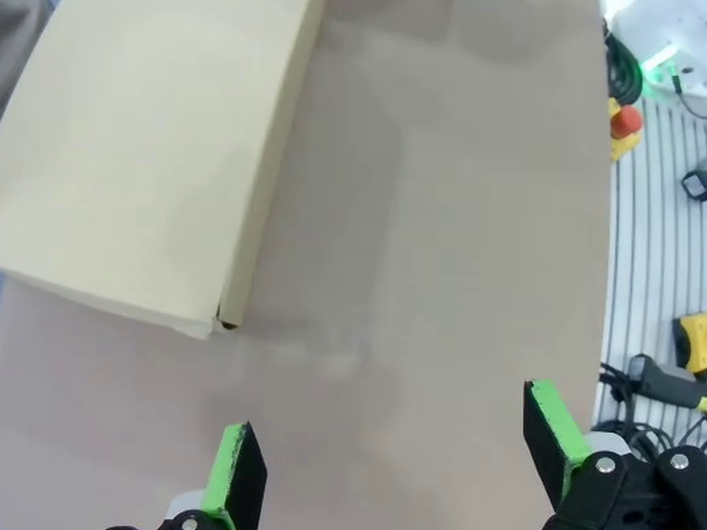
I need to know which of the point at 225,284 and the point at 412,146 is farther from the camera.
The point at 412,146 is the more distant one.
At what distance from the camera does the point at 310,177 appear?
About 44.5 centimeters from the camera.
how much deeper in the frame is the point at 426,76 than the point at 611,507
40.5 centimeters.
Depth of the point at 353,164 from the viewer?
45.3 centimeters from the camera.
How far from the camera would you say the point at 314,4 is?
It's 38.3 centimeters away.
